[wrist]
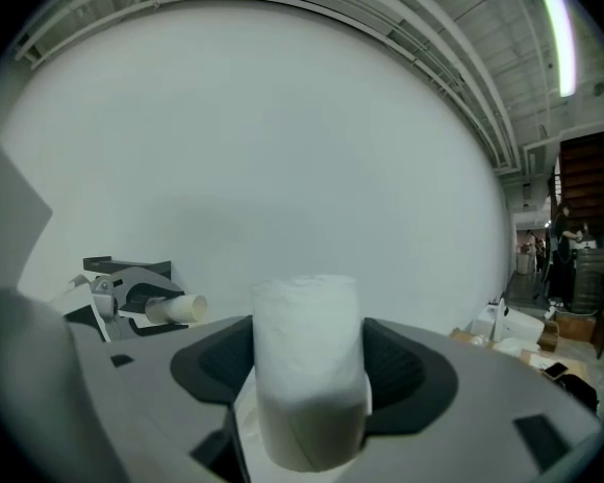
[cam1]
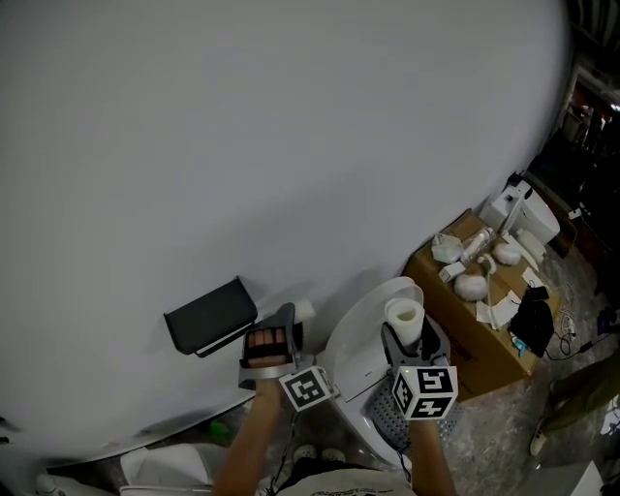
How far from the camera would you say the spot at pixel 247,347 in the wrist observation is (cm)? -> around 7.7 centimeters
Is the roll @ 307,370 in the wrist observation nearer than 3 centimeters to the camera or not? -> no
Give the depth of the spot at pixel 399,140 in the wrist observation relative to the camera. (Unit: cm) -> around 50.3 centimeters
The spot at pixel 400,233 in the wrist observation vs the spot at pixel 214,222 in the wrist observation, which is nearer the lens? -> the spot at pixel 214,222 in the wrist observation
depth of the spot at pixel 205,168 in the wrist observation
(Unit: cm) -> around 30.5 centimeters
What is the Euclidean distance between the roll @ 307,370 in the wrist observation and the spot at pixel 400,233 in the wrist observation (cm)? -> around 52.9 centimeters
